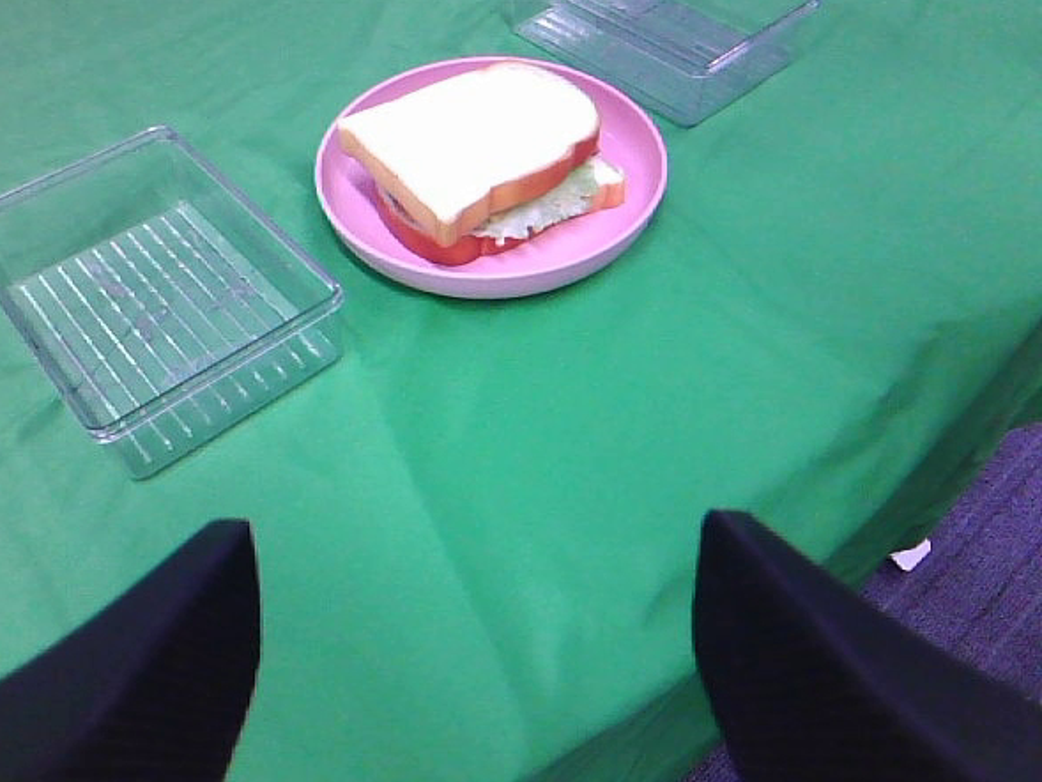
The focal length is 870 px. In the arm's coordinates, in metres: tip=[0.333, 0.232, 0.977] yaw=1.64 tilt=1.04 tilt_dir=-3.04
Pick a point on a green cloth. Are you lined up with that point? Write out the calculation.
Green cloth: at (478, 499)
Going straight down, the gripper lands: below the picture
Error right in the picture: about -0.001 m
Error up in the picture: about 0.147 m
Picture right, in the arm's axes = (cos(yaw), sin(yaw)) = (cos(1.64), sin(1.64)) = (-0.069, 0.998)
Picture up, in the arm's axes = (-sin(yaw), cos(yaw)) = (-0.998, -0.069)
Move = error right * picture right + error up * picture up = -0.001 * (-0.069, 0.998) + 0.147 * (-0.998, -0.069) = (-0.147, -0.011) m
Goal = tip + move = (0.333, 0.232) + (-0.147, -0.011) = (0.186, 0.221) m
Length of the move = sqrt((-0.147)^2 + (-0.011)^2) = 0.147 m
Lined up (within 0.02 m)? 0.147 >= 0.02, so no
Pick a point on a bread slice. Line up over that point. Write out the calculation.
Bread slice: at (478, 142)
Going straight down, the gripper lands: below the picture
Error right in the picture: about 0.000 m
Error up in the picture: about 0.349 m
Picture right, in the arm's axes = (cos(yaw), sin(yaw)) = (cos(1.64), sin(1.64)) = (-0.069, 0.998)
Picture up, in the arm's axes = (-sin(yaw), cos(yaw)) = (-0.998, -0.069)
Move = error right * picture right + error up * picture up = 0.000 * (-0.069, 0.998) + 0.349 * (-0.998, -0.069) = (-0.348, -0.024) m
Goal = tip + move = (0.333, 0.232) + (-0.348, -0.024) = (-0.015, 0.208) m
Length of the move = sqrt((-0.348)^2 + (-0.024)^2) = 0.349 m
Lined up before moving (within 0.02 m)? 0.349 >= 0.02, so no
